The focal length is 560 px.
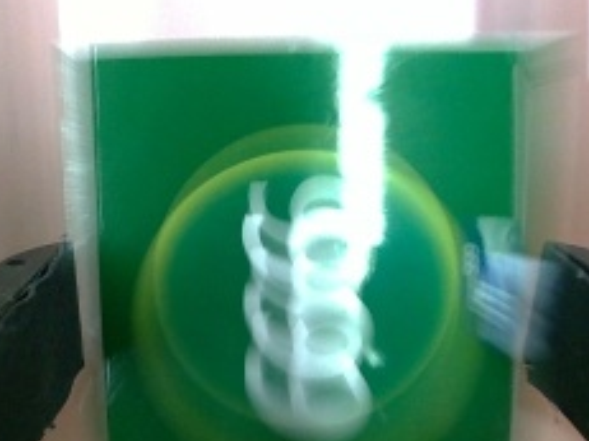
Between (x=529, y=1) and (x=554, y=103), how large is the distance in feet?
0.11

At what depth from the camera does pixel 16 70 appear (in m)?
0.18

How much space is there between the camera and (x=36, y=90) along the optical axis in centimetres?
18.1

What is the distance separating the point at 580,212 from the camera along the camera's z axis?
196 millimetres

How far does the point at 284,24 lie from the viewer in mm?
185

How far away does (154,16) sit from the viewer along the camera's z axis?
182mm

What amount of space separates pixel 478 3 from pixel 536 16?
2.0 centimetres

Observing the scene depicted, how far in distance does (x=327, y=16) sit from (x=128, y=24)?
0.216ft

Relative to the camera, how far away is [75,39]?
180mm

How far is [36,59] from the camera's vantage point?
7.09 inches

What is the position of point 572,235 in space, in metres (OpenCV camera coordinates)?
(0.095, 0.005, 0.197)

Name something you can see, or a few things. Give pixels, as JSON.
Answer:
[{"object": "blurred green box", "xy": [294, 271]}]

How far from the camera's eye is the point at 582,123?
0.19m

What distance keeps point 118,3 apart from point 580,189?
6.59 inches

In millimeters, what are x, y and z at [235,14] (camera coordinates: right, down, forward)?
(-20, -68, 184)
